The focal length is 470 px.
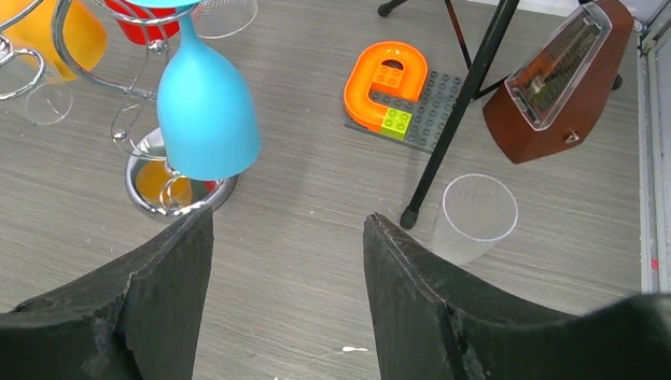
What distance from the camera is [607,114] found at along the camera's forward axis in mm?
644

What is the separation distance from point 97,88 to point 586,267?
68.7 cm

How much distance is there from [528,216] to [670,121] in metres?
0.231

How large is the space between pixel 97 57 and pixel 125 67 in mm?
228

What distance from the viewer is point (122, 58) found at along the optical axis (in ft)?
2.240

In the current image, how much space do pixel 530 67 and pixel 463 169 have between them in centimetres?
14.3

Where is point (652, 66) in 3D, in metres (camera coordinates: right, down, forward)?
(0.441, -0.175, 0.682)

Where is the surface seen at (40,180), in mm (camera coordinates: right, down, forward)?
(-398, -13, 591)

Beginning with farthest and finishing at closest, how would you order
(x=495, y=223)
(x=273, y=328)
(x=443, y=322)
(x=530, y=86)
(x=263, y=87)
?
(x=263, y=87) > (x=530, y=86) > (x=273, y=328) > (x=495, y=223) > (x=443, y=322)

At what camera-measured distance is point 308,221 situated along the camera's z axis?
1.879 ft

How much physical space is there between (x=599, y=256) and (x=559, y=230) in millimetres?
48

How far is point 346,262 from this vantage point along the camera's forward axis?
551mm

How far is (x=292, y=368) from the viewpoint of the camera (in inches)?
19.69

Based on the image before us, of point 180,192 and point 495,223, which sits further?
point 180,192

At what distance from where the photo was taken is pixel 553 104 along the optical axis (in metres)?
0.532

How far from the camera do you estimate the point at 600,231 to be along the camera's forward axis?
22.53 inches

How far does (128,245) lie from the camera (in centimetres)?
55.5

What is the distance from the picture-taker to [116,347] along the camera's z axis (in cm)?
6.9

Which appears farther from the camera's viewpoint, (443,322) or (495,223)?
(495,223)

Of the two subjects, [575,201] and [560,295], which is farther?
[575,201]

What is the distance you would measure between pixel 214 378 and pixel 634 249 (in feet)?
1.616

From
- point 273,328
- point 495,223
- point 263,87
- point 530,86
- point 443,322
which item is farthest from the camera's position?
point 263,87

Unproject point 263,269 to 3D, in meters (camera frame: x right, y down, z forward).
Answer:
(-0.086, 0.093, 0.546)
